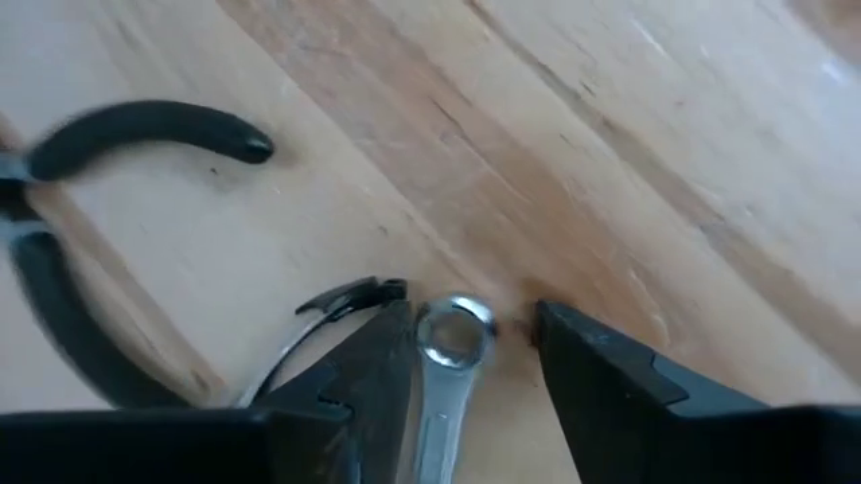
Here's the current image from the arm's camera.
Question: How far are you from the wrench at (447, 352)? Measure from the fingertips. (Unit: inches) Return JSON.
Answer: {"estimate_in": 0.5}

